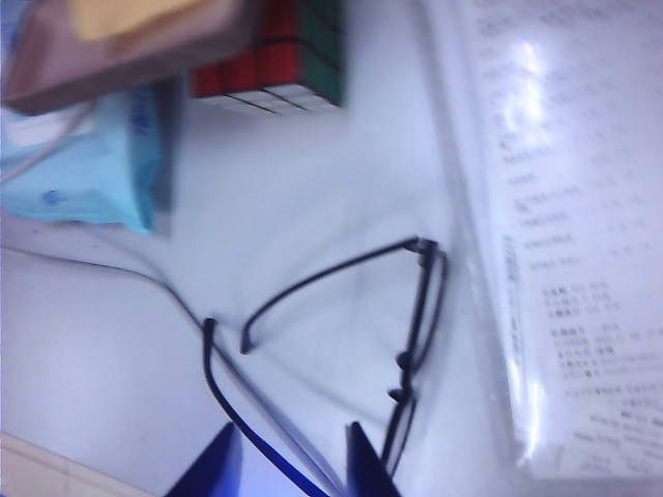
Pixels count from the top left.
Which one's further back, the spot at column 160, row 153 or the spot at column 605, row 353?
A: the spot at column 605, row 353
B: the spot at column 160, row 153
B
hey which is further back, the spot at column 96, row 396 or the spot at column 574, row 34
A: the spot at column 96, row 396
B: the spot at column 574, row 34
A
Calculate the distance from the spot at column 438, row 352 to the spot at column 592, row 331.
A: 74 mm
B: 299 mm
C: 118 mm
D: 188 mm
A
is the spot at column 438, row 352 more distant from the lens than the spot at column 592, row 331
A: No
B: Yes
B
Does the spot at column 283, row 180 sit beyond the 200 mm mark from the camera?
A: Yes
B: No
A
